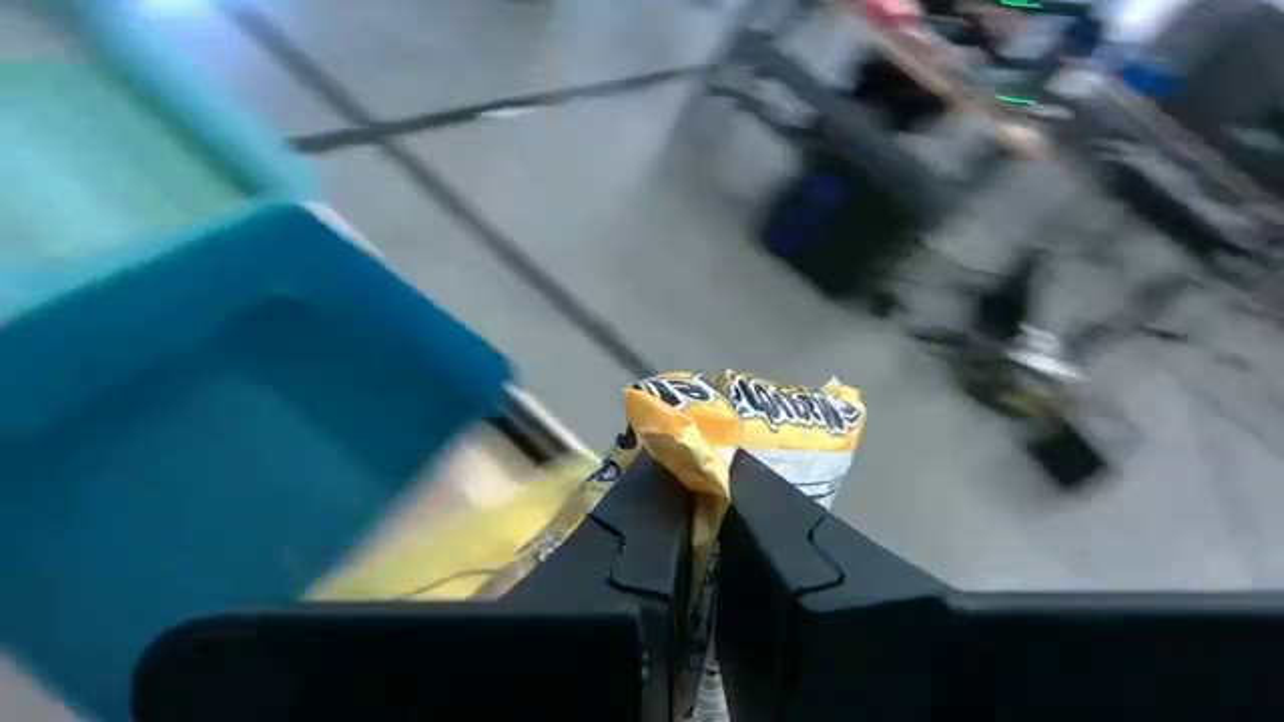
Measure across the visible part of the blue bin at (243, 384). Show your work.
Physical span ≈ 18.2 cm
Edges: (56, 299), (322, 575)
Span in the image = √((322 − 56)² + (575 − 299)²) = 383 px
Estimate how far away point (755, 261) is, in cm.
261.1
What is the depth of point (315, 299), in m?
0.45
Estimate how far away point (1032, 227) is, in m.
3.30
